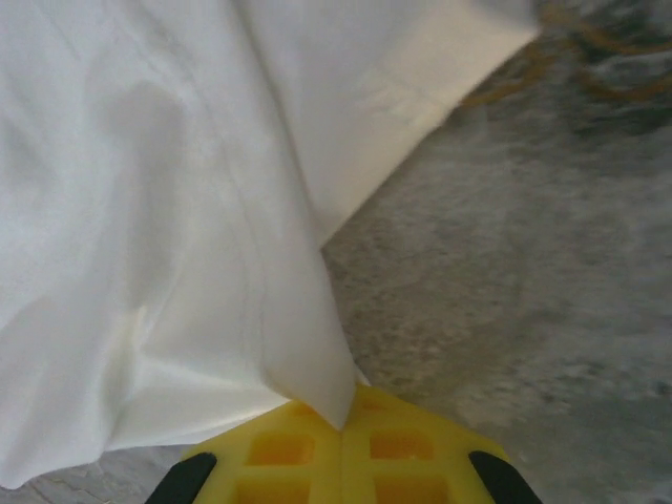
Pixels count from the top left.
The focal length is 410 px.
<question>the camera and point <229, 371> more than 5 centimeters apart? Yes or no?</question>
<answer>yes</answer>
